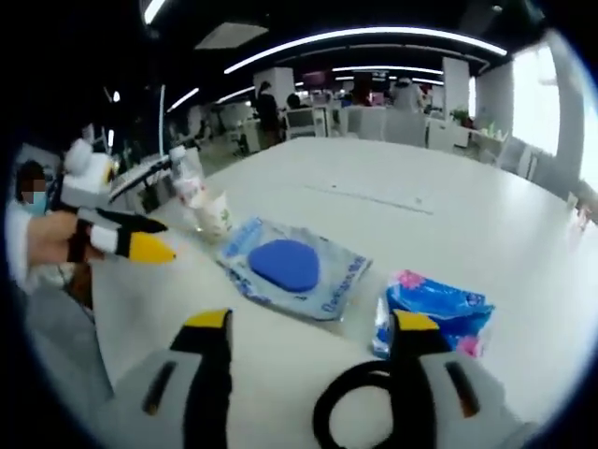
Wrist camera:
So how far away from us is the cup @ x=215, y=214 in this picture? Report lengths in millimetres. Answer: about 297 millimetres
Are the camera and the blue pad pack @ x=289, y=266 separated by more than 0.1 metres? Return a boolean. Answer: true
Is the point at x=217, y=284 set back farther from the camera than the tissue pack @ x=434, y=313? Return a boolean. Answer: true
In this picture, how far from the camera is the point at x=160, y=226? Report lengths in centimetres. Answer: about 24.3 centimetres
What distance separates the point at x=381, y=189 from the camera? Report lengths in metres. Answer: about 0.427 metres
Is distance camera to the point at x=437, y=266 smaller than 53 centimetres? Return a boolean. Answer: true
